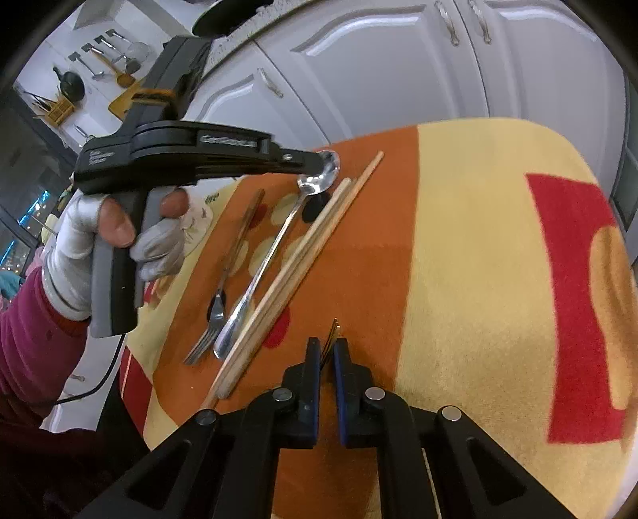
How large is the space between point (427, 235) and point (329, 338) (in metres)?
0.084

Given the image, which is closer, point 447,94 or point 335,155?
point 335,155

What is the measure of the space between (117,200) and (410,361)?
0.641ft

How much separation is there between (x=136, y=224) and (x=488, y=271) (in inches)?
8.18

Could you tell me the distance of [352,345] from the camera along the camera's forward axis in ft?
0.428

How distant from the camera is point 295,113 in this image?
0.551 metres

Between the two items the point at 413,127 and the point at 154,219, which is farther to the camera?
the point at 413,127

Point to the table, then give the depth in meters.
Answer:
(479, 240), 0.118 meters

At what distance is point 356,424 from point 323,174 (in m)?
0.180

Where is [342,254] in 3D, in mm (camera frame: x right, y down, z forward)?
(14, -20, 165)

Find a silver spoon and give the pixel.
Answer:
(275, 250)

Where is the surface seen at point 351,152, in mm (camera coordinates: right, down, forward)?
(31, -133, 224)

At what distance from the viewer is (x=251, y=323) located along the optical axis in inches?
6.62

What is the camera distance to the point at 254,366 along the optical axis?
158mm

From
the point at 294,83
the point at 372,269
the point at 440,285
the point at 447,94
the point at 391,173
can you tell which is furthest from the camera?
the point at 294,83

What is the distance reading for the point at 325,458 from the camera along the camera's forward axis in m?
0.105

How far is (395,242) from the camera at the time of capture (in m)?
0.147

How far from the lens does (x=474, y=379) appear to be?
0.293 feet

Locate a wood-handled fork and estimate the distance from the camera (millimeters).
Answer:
(217, 311), 204 millimeters

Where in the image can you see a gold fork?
(333, 333)

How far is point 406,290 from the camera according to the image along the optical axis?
12.9 centimetres
